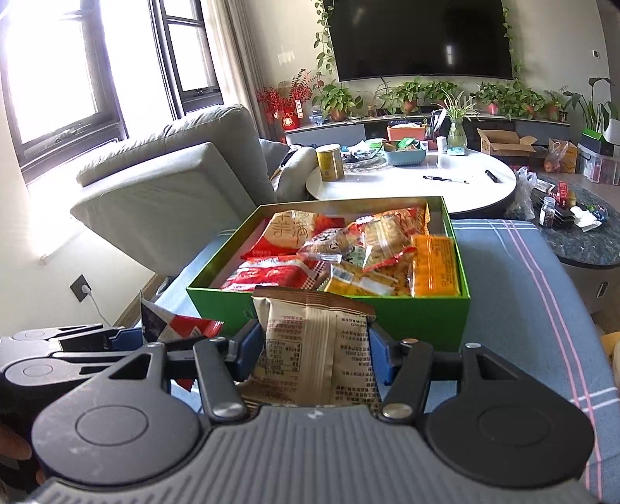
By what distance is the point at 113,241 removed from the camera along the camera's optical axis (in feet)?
2.496

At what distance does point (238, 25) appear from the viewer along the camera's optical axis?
1.788 meters

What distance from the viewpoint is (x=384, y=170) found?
96.9 centimetres

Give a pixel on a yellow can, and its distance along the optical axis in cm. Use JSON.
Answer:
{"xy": [330, 163], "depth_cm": 94.5}

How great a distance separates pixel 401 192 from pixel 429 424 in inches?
32.06

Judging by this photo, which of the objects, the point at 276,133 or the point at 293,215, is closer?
the point at 293,215

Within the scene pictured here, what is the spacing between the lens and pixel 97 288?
987 millimetres

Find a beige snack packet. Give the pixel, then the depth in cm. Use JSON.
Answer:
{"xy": [310, 345], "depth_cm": 12.4}

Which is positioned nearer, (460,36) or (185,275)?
(185,275)

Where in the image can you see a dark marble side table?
[581,233]

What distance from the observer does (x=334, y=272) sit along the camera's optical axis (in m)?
0.284

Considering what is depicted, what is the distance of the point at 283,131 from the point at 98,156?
1918 millimetres

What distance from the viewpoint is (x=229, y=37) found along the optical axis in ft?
5.771

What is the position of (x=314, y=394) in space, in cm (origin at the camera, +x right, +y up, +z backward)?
(0.1, -5.8, -11.3)

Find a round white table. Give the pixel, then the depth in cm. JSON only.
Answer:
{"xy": [411, 182], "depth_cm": 84.4}

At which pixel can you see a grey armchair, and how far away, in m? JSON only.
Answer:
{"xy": [174, 194], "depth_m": 0.562}

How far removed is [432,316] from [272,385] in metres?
0.155

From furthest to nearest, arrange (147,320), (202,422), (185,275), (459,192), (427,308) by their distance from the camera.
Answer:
1. (459,192)
2. (185,275)
3. (427,308)
4. (147,320)
5. (202,422)

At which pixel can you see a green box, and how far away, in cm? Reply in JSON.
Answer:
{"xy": [426, 314], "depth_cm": 21.8}

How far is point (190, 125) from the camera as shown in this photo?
567mm

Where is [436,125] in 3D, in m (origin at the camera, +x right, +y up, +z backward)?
(0.549, 0.583, -1.097)

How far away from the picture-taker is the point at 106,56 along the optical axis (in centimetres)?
91.2

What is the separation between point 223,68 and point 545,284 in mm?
2430
